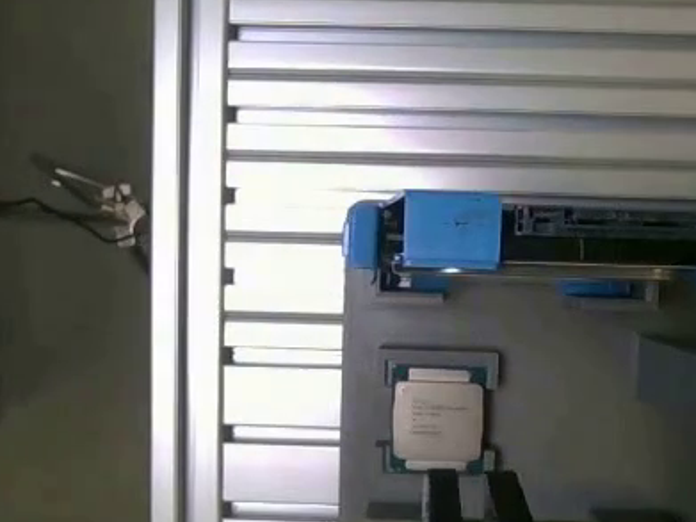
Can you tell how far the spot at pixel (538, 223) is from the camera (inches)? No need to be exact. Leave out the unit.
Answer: 7
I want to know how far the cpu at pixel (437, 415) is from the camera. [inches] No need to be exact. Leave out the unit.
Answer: 13
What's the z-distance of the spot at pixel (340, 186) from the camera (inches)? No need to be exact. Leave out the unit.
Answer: 14
